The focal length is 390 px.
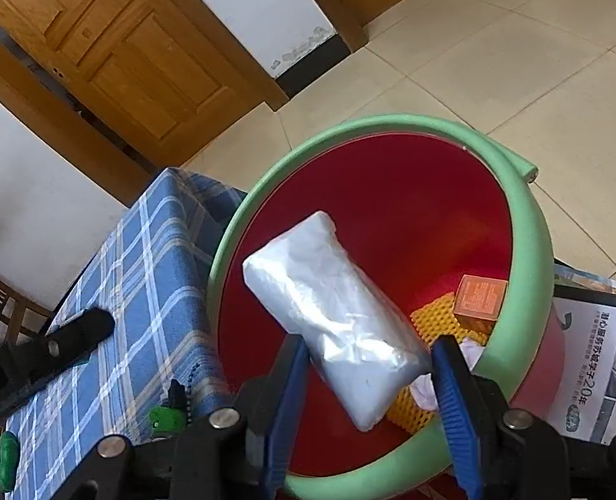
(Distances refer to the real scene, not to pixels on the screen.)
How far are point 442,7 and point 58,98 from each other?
1.900 m

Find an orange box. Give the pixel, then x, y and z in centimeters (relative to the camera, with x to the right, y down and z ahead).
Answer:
(478, 297), at (16.2, 4.7, 34.8)

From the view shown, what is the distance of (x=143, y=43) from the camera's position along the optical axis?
5.231 ft

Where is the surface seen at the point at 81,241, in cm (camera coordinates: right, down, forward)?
(-129.1, -4.3, 195.6)

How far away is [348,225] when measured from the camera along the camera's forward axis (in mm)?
337

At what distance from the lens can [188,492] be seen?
0.194 ft

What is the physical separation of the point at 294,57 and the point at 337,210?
1.514 meters

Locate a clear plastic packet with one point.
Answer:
(335, 313)

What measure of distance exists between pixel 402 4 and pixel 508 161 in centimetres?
191.4

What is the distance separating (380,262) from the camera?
14.73 inches

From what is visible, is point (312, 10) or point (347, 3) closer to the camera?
point (312, 10)

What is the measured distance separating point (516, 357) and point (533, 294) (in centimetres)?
2.6

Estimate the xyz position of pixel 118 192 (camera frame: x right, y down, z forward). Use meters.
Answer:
(-0.977, -0.285, 1.828)

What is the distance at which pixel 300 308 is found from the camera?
121mm

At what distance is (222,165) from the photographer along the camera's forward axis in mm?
1770

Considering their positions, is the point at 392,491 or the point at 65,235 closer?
the point at 392,491

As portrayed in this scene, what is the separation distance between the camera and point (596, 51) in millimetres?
778

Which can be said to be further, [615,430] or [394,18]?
[394,18]

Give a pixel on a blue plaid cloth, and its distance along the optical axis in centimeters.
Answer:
(131, 287), 32.7 centimeters

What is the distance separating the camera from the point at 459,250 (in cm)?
35.6
